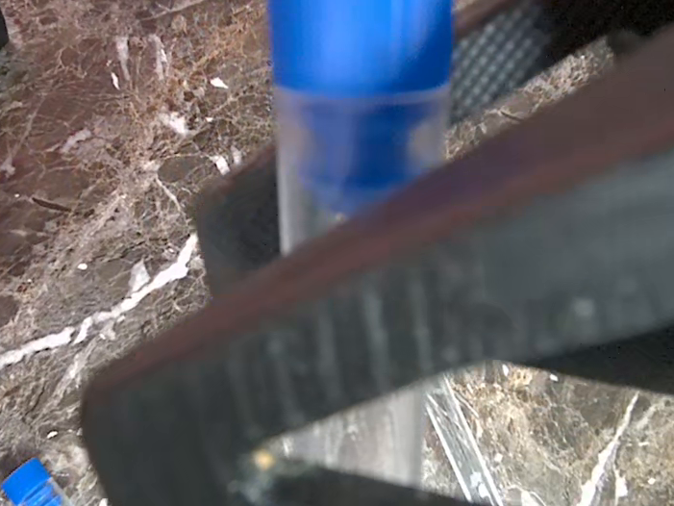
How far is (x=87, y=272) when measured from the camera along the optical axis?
288 mm

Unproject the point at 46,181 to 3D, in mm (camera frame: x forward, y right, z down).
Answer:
(296, -131, -30)

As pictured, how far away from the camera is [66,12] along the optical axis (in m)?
0.324

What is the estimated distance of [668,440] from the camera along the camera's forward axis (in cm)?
33.5

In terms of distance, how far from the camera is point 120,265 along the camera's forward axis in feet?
0.959

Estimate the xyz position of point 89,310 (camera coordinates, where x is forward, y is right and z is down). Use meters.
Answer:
(0.283, -0.108, 0.024)

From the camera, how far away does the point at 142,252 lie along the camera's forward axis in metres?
0.297

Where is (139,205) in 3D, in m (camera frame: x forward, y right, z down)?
(0.303, -0.092, -0.020)

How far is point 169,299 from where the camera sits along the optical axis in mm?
293

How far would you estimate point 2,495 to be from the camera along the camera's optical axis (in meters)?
0.253

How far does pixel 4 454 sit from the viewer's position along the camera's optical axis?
0.258 m

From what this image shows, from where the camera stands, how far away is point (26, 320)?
10.85 inches
